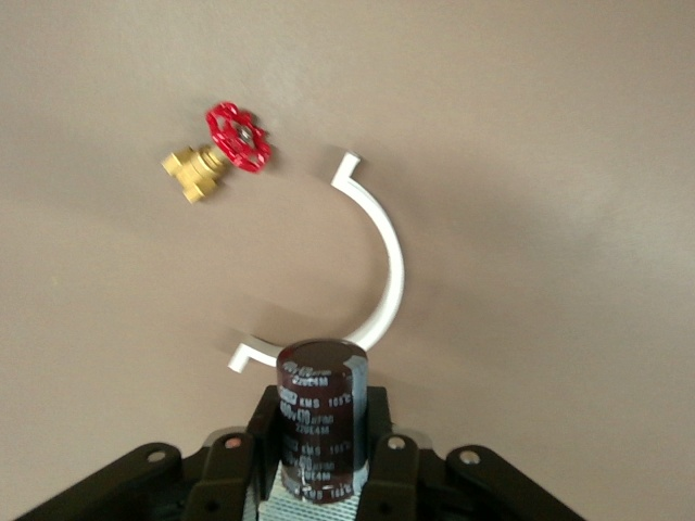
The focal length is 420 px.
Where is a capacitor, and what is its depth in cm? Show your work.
Location: (321, 373)
Opposite edges: (282, 421), (365, 421)
Apparent span = 365 − 282 = 83 px
True span ≈ 2.6 cm
Distance from the camera = focal length × true span ÷ apparent span = 420 × 2.6 ÷ 83 = 13.2 cm
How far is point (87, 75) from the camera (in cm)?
30.3
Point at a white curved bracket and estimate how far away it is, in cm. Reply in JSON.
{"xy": [256, 350], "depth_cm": 34.3}
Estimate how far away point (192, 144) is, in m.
0.315
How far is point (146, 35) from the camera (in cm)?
29.4
